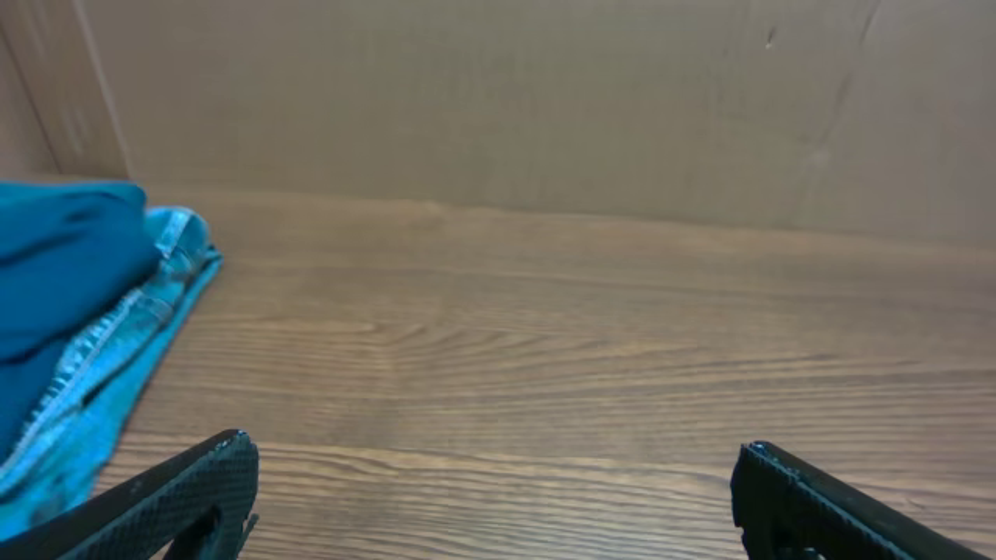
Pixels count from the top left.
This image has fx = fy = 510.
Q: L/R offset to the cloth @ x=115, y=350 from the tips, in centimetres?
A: In the left-right direction, the cloth @ x=115, y=350 is displaced from the claw by 24 centimetres to the left.
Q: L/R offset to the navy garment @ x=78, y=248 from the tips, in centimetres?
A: In the left-right direction, the navy garment @ x=78, y=248 is displaced from the claw by 27 centimetres to the left.
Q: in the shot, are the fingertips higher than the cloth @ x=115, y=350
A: No.
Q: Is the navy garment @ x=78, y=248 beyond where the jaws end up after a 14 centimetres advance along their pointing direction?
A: yes
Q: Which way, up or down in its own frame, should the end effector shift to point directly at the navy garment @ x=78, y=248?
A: In gripper coordinates, pointing straight at the navy garment @ x=78, y=248 requires the gripper to move down.
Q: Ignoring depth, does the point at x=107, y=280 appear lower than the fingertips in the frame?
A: No.
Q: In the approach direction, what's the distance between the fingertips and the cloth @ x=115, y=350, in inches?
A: For the fingertips to be even with the cloth @ x=115, y=350, the arm must advance 7 inches.
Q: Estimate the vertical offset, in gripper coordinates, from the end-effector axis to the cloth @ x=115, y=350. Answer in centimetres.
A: For the arm to point straight at the cloth @ x=115, y=350, its up/down shift in gripper coordinates is 10 centimetres down.
